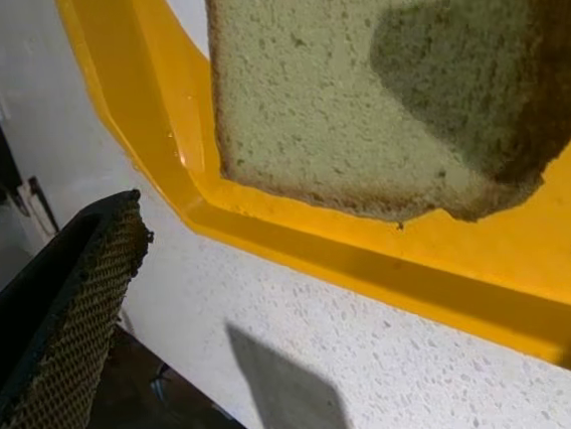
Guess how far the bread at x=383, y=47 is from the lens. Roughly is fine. 143mm
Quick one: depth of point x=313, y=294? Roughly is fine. 285mm
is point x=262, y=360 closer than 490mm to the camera Yes
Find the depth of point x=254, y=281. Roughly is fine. 332mm
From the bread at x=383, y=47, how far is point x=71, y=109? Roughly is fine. 381mm
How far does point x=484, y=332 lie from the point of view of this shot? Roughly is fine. 179mm
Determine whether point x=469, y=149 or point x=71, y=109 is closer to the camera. Point x=469, y=149
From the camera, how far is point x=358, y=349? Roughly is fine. 271mm
